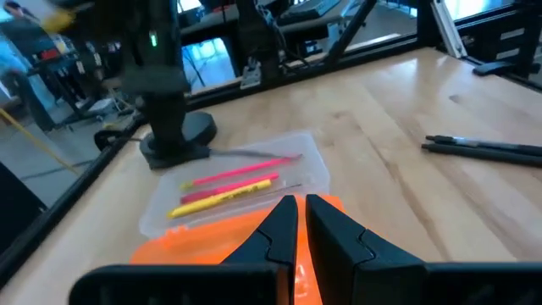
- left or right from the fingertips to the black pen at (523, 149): Right.
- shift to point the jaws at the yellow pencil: Left by 101 mm; down by 121 mm.
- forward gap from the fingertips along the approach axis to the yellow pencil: 208 mm.
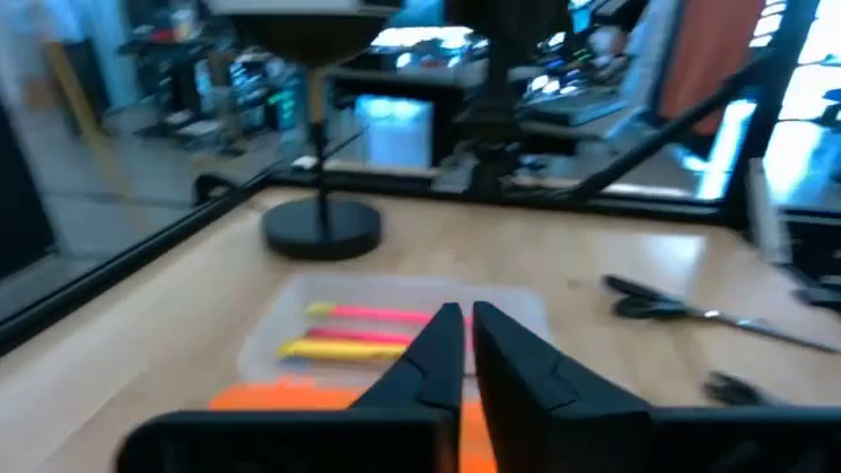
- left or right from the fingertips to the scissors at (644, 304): Right.
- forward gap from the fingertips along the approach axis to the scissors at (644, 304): 277 mm.
